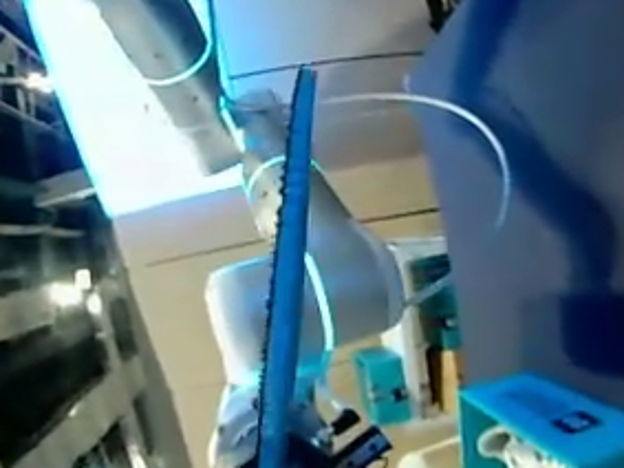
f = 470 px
- What depth does the camera see point (510, 32) at?
Options: 2.0 ft | 1.0 ft | 0.5 ft
- 2.0 ft
- Quick one: depth of point (62, 325)?
Options: 34.1 ft | 18.3 ft | 9.8 ft
- 18.3 ft
- Not the pixel distance, the real one: how far is point (140, 394) from point (510, 32)?
Options: 22.5 ft | 48.6 ft
- 22.5 ft
- In this picture, how far from the camera is point (140, 394)?
Options: 20.6 ft | 38.1 ft
- 20.6 ft
- What's the depth of point (151, 429) in this frame?
Options: 42.2 ft | 20.7 ft
- 20.7 ft
- What's the distance from my viewpoint to point (199, 318)?
Options: 4.2 ft | 7.7 ft
- 7.7 ft
- Which is the far one, point (98, 354) or point (395, 38)?
Options: point (395, 38) | point (98, 354)
- point (98, 354)
- Point (151, 429) and point (62, 325): distance?
Options: 6.9 ft | 4.5 ft
- 6.9 ft
